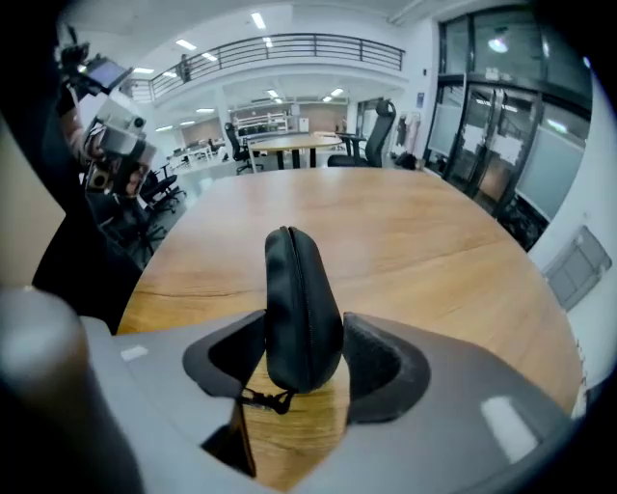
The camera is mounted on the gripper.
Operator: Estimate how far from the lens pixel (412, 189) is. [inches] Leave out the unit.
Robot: 14.3
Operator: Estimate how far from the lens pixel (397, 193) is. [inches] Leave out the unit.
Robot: 13.3
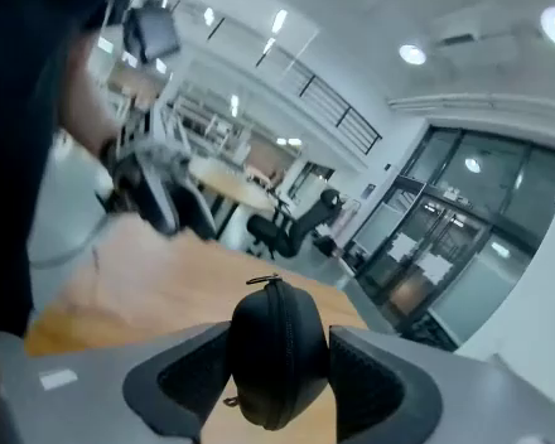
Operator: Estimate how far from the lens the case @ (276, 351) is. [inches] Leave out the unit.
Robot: 3.1
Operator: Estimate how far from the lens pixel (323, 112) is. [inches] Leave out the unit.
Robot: 174.8
